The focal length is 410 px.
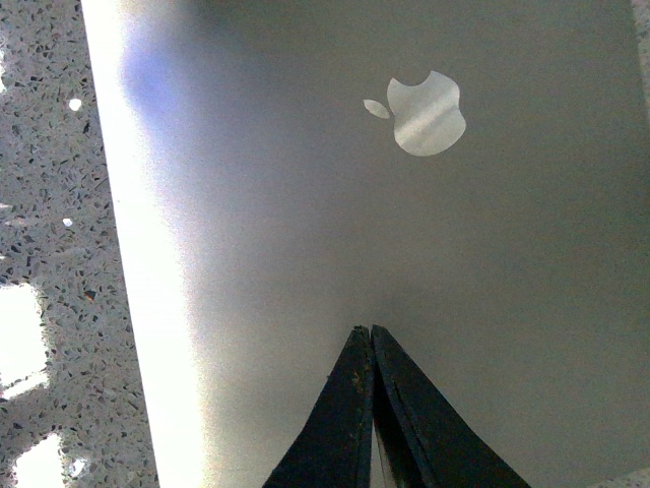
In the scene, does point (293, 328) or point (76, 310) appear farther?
point (76, 310)

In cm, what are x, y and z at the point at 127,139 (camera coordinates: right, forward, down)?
(-6.6, 13.4, -3.6)

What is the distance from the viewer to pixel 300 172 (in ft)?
0.386

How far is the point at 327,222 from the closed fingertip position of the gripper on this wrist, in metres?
0.035

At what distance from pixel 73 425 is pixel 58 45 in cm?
12.9

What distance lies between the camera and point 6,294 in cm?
13.4

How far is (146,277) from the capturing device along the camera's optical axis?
0.132 meters

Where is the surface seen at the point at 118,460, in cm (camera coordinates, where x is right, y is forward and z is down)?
(-7.1, 13.6, 7.2)

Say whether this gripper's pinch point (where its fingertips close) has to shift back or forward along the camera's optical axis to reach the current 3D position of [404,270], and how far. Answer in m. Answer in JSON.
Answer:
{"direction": "forward", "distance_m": 0.021}

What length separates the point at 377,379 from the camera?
8.7 centimetres

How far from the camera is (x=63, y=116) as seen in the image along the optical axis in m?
0.136

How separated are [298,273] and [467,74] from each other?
0.296ft

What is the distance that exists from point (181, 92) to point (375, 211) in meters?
0.072

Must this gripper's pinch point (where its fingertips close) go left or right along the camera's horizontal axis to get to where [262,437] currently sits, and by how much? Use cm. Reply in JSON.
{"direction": "left", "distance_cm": 2.6}

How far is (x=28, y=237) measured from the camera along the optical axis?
0.135 metres

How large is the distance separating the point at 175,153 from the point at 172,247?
0.099ft

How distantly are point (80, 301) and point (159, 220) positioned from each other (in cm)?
4.1

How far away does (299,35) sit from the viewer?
122mm

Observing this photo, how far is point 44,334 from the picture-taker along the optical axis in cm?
13.5

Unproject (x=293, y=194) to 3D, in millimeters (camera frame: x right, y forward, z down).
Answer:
(-9, 117, -16)

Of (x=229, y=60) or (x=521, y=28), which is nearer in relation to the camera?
(x=229, y=60)

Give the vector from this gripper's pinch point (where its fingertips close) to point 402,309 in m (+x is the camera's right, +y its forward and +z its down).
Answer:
(0.015, 0.019, -0.005)

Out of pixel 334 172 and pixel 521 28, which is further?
pixel 521 28

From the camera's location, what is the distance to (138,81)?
0.133 meters

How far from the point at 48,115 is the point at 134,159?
0.035m
